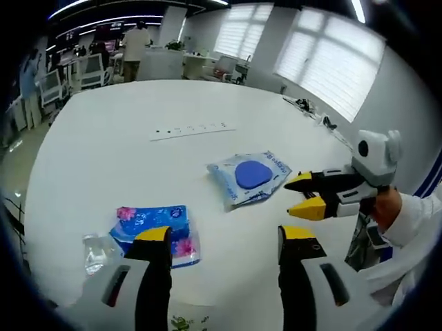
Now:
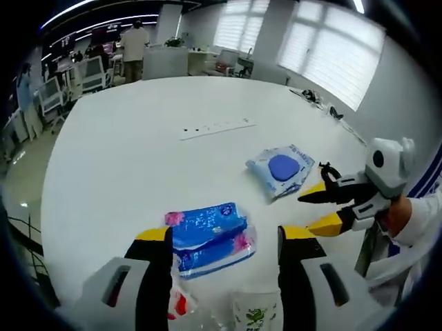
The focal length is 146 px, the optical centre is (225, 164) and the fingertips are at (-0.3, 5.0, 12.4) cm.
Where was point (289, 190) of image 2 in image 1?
[254, 199]
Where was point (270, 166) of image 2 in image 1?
[236, 172]
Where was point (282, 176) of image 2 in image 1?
[249, 183]
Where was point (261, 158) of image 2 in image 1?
[227, 163]
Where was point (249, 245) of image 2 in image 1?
[193, 251]
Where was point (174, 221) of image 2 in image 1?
[125, 215]
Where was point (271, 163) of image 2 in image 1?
[238, 168]
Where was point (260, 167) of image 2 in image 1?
[224, 173]
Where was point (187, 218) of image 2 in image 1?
[138, 214]
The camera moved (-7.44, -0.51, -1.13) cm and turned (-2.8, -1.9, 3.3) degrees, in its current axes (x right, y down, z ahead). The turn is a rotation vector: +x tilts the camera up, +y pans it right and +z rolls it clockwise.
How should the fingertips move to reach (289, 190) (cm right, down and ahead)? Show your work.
In image 1: (254, 199)
Lens distortion: too large to triangulate
Depth by eye ~ 31.3 cm
Right of the camera ~ 15.0 cm
Down from the camera ~ 6.2 cm
From the fingertips = (right, down, depth) - fingertips = (15.0, 6.2, 31.3) - (-0.3, 5.0, 12.4) = (15.3, 1.2, 18.9) cm
Between the fingers? no
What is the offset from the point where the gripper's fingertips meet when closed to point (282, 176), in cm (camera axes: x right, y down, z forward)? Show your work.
In image 1: (249, 183)
Lens distortion: too large to triangulate
Depth by eye ~ 33.5 cm
Right of the camera ~ 14.0 cm
Down from the camera ~ 2.9 cm
From the fingertips = (right, down, depth) - fingertips = (14.0, 2.9, 33.5) - (-0.3, 5.0, 12.4) = (14.3, -2.1, 21.1) cm
Between the fingers? no
